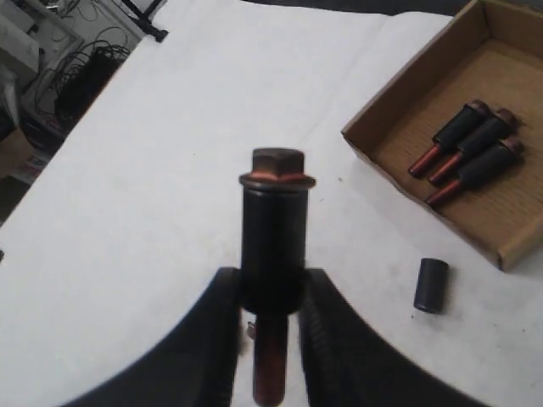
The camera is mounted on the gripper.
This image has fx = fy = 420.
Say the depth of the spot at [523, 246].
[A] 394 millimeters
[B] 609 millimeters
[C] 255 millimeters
[C]

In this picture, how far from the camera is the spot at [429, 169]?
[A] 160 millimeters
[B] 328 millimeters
[B]

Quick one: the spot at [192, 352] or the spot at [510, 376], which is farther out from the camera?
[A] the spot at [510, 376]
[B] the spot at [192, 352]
[A]

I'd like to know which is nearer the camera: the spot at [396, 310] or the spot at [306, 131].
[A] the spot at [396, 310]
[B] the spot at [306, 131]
[A]

